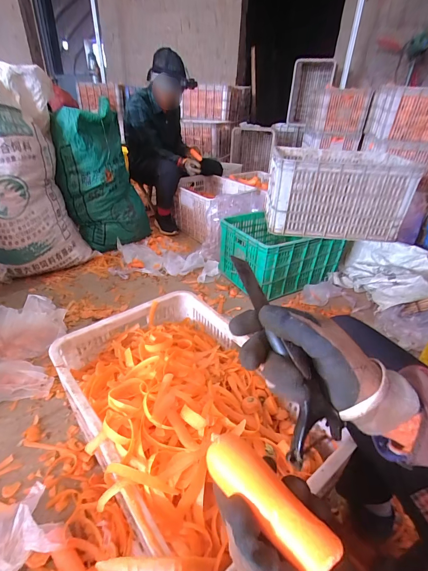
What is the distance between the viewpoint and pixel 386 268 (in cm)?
128.5

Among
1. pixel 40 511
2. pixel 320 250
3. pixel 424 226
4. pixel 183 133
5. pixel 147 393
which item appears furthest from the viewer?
pixel 183 133

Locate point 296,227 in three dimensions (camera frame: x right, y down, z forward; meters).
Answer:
(0.323, -0.228, 1.162)

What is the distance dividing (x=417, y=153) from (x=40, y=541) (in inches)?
86.75

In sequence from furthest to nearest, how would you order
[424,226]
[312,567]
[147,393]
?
[424,226] → [147,393] → [312,567]

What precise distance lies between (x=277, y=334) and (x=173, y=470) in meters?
0.278

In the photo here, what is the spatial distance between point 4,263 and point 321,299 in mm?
1347

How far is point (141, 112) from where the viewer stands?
1.651 m

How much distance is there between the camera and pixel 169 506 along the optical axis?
1.300ft

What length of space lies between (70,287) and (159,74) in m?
1.259

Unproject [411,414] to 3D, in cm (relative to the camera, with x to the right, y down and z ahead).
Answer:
(17.2, 11.2, 25.8)

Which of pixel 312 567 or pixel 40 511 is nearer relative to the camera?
pixel 312 567

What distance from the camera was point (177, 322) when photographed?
0.809 m

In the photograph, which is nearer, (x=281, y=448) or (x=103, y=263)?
(x=281, y=448)

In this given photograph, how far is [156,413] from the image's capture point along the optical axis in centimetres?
47.1

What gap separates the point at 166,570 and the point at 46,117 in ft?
4.898

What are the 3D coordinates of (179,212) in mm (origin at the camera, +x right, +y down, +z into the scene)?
(-215, -457, 1862)

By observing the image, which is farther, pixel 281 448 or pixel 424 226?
pixel 424 226

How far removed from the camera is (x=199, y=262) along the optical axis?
56.42 inches

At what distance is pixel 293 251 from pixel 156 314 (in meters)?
0.636

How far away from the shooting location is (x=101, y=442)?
45.2 centimetres

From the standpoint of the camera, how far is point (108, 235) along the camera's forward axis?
150.4 cm

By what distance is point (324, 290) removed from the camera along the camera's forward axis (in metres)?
1.304
